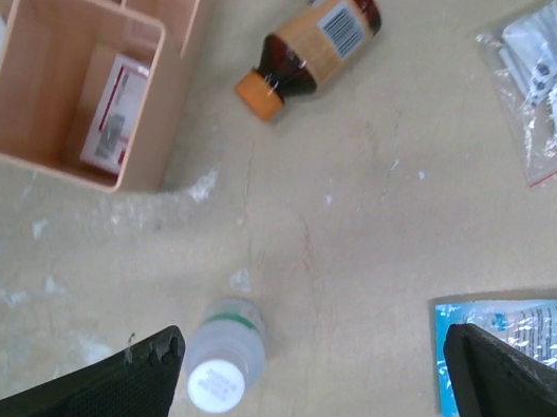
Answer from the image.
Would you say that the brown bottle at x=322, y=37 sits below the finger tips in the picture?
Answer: No
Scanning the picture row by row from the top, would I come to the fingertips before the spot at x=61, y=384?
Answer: Yes
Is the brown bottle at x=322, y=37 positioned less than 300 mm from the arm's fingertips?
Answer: Yes
